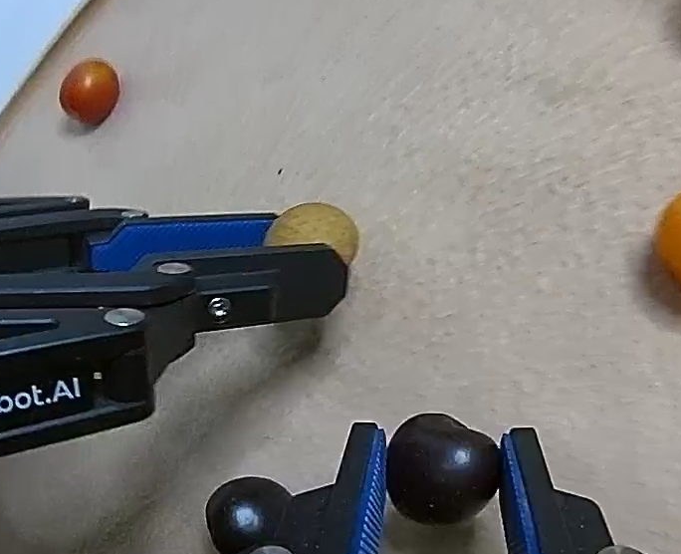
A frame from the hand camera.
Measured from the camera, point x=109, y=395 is 4 in away.
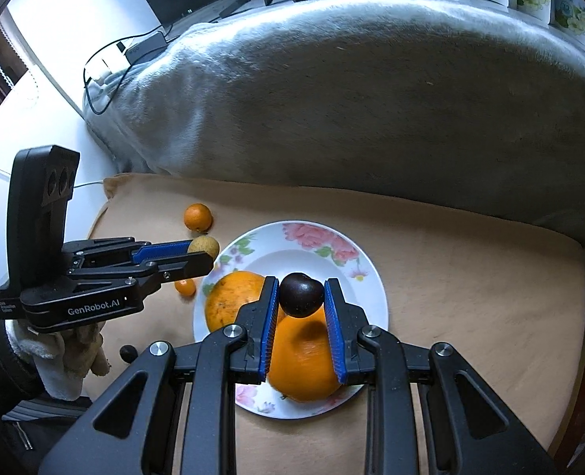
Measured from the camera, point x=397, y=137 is 6 in away.
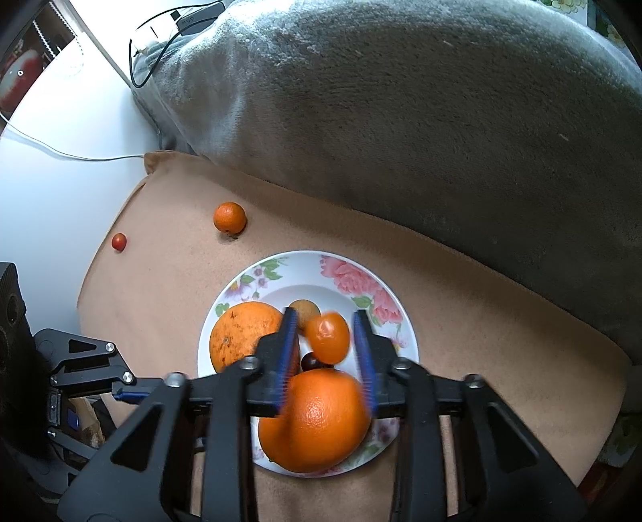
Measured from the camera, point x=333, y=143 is 6 in away.
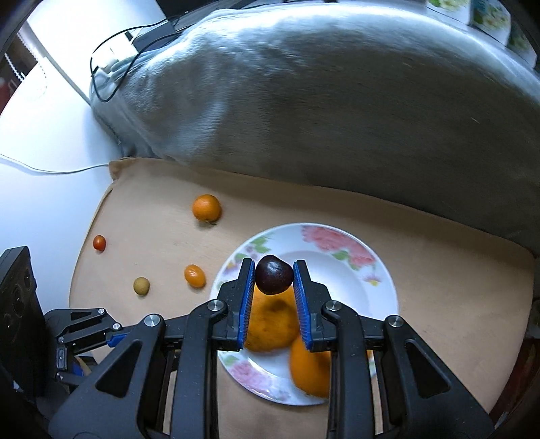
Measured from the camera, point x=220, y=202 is 11 in away.
